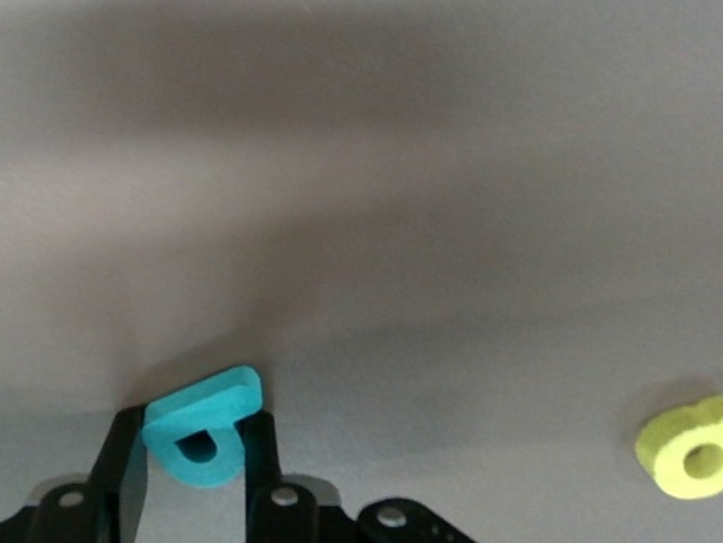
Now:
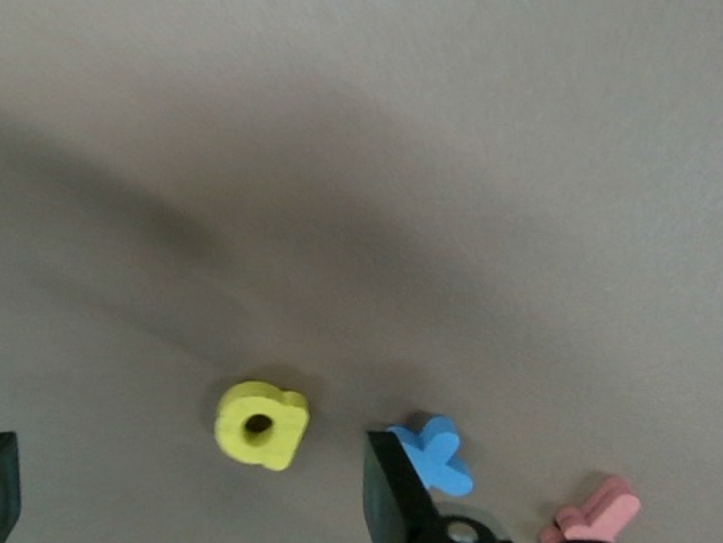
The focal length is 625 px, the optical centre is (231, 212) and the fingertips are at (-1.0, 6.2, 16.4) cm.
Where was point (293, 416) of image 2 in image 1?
out of view
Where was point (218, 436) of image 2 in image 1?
[667, 490]
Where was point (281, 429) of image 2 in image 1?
out of view
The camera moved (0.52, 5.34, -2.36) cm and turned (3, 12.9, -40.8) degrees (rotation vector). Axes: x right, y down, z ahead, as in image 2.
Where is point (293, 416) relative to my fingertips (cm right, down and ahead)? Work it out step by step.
Same point in image 1: out of view, so can't triangulate
Depth by eye: about 18.5 cm
Right of the camera = (x - centre x) * depth / focal length = (293 - 231) * 18.5 / 625 = 1.8 cm
Down from the camera = (y - centre y) * depth / focal length = (416 - 212) * 18.5 / 625 = 6.0 cm
Offset = (right, down, depth) - fingertips = (1.8, 6.0, 18.5) - (-1.0, 6.2, 16.4) = (2.8, -0.2, 2.1) cm
Between the fingers? no
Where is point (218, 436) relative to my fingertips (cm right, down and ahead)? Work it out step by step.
Same point in image 1: (667, 490)
Lens distortion: small
With the camera's turn undone = (667, 490) rotated by (-3, -12.9, 40.8) degrees = (233, 666)
Shift in y = 666 - 436 = 230 px
Pixels from centre = 666 - 212 = 454 px
Depth = (focal length * move down - pixels from centre * move ahead) / shift = (625 * 5.34 - 454 * (-2.36)) / 230 = (3337.5 - (-1071.44)) / 230 = 4408.94 / 230 = 19.2 cm
Right of the camera = (x - centre x) * depth / focal length = (218 - 231) * 19.2 / 625 = -0.4 cm
Down from the camera = (y - centre y) * depth / focal length = (436 - 212) * 19.2 / 625 = 6.9 cm
Offset = (right, down, depth) - fingertips = (-0.4, 6.9, 19.2) - (-1.0, 6.2, 16.4) = (0.6, 0.7, 2.8) cm
Between the fingers? no
